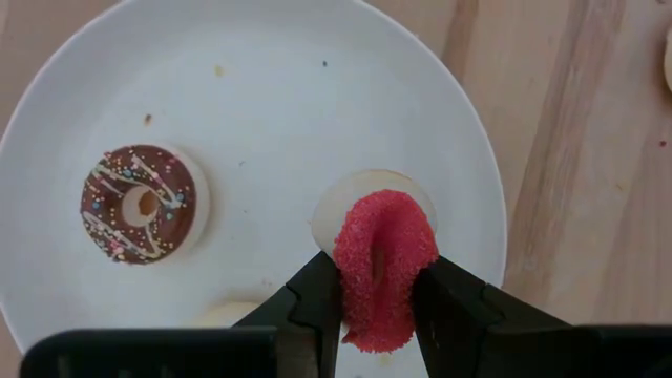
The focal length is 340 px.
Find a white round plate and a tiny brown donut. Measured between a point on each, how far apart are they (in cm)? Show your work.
White round plate: at (290, 88), depth ≈ 14.3 cm
Tiny brown donut: at (141, 171), depth ≈ 12.6 cm
Gap in the image plane ≈ 6.4 cm
Depth gap = 14.3 - 12.6 = 1.7 cm
Total distance = sqrt(gap in the image plane^2 + depth gap^2) = sqrt(6.4^2 + 1.7^2) = 6.6 cm
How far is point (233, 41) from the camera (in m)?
0.14
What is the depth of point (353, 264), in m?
0.09
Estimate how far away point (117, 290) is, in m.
0.15
